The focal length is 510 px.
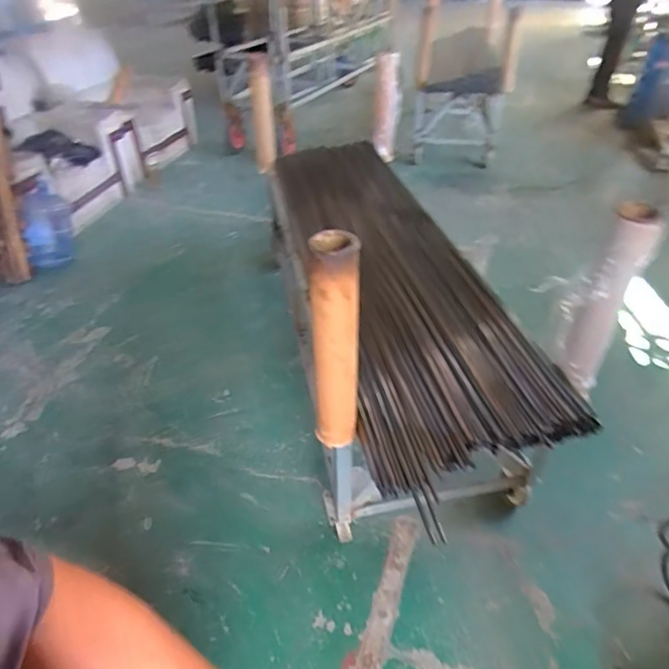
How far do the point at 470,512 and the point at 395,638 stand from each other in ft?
1.42

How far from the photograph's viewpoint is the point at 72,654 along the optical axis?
350 millimetres

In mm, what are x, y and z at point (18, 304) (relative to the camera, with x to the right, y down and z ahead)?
(-1532, -144, 2460)

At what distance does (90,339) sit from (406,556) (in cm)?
155.1

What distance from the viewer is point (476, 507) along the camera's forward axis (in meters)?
1.60

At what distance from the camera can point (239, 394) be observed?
2.01 m

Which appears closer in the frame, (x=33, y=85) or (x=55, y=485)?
(x=55, y=485)

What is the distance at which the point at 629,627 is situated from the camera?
1364 mm

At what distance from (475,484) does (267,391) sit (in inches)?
35.10

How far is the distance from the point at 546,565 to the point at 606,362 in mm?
957

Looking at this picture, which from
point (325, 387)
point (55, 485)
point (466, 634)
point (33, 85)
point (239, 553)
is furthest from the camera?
point (33, 85)

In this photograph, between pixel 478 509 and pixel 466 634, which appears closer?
pixel 466 634

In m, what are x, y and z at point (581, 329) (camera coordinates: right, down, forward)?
(0.543, -0.010, 1.118)

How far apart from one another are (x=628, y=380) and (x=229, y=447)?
157.7 centimetres

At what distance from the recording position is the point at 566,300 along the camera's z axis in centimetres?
110.5

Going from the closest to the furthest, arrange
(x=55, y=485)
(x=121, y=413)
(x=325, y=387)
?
(x=325, y=387) → (x=55, y=485) → (x=121, y=413)

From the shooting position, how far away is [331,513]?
1451 millimetres

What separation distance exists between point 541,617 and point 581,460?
52.6cm

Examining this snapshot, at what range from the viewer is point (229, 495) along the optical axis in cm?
169.6

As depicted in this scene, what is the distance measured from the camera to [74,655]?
1.148 ft

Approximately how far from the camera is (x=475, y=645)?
1.34 metres

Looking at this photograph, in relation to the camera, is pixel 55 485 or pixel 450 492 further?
pixel 55 485

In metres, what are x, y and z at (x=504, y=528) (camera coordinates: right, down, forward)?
(0.527, 0.600, 1.575)
